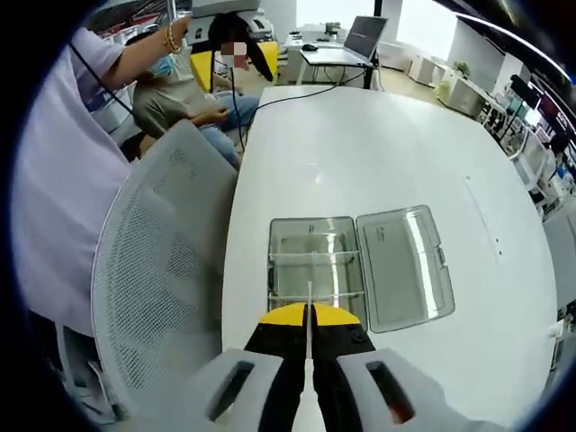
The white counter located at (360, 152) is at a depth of 40.3 cm.
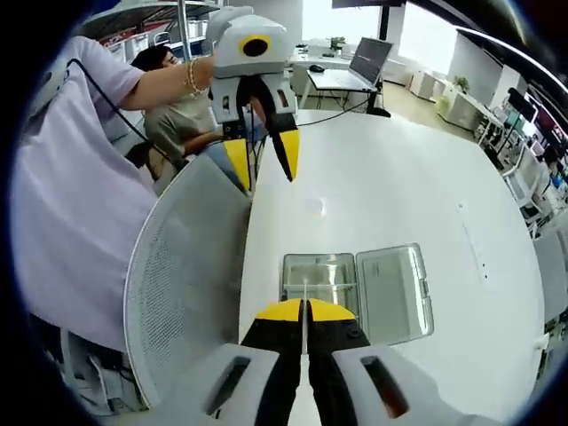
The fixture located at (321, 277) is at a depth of 29.3 cm.
